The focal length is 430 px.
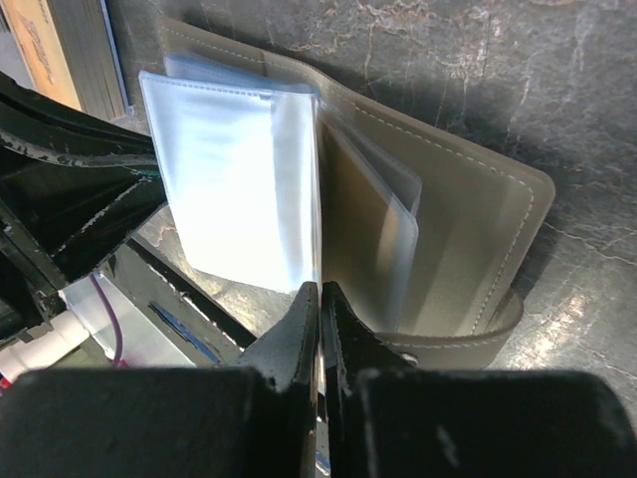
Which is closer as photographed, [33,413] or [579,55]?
[33,413]

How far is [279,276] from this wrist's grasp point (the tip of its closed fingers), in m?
0.05

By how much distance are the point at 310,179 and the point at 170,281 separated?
9.74 inches

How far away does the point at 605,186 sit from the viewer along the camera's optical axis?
99 millimetres

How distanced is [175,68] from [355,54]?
7.3cm

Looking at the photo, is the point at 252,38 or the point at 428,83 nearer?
the point at 428,83

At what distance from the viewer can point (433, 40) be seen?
108 mm

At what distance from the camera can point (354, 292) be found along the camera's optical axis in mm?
171

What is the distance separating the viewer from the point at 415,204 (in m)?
0.14

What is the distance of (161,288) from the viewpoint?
1.251ft

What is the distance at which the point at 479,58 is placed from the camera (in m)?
0.10

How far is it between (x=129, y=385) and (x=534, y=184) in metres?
0.11

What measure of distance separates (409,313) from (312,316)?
6.8 centimetres

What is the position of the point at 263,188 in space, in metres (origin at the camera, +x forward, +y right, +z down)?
(0.168, -0.021, -0.020)

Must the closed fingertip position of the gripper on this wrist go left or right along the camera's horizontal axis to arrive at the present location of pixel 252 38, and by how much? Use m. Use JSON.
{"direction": "left", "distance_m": 0.024}

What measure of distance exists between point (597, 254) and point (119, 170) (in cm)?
16.5

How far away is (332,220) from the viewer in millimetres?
161

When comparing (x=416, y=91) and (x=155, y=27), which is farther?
(x=155, y=27)

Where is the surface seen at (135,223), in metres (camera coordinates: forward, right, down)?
(0.193, -0.082, -0.007)

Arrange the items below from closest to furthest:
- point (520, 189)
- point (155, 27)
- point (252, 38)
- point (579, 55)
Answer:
point (579, 55), point (520, 189), point (252, 38), point (155, 27)

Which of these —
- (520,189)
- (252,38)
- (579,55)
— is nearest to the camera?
(579,55)

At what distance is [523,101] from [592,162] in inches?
0.85

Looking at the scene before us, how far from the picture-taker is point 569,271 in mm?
116

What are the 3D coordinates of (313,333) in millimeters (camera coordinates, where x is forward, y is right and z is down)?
(98, -1, 22)

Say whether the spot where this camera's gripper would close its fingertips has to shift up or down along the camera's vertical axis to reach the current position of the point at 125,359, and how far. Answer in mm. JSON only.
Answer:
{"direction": "down", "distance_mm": 195}

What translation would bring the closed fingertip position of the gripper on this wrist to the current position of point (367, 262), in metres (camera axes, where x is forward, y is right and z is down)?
(0.009, 0.017, -0.009)

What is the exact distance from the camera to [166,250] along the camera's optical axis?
329 mm
